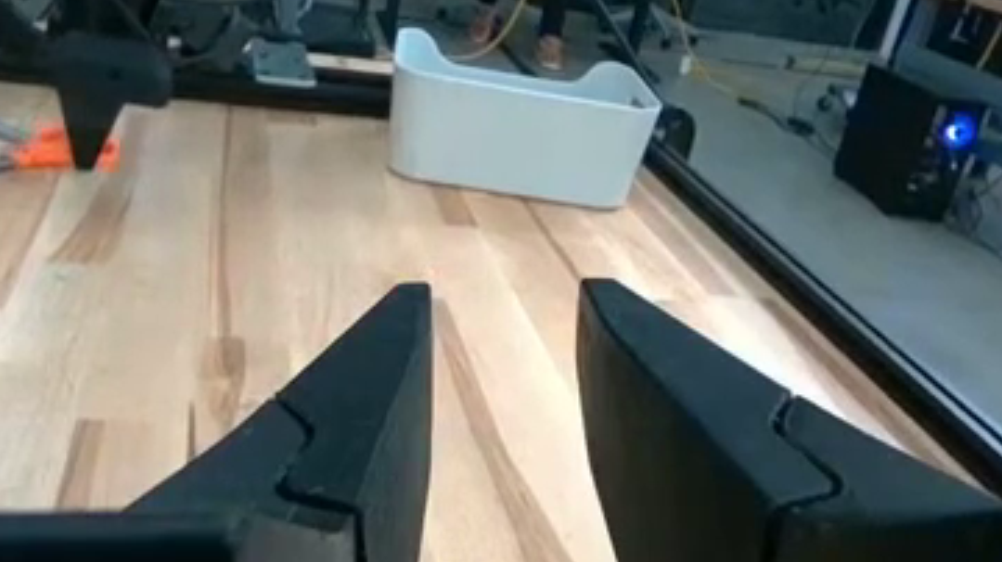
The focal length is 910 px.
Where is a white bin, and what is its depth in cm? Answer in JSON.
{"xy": [507, 132], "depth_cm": 63.5}
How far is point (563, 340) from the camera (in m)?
0.48
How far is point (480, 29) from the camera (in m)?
4.96
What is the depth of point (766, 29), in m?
4.76
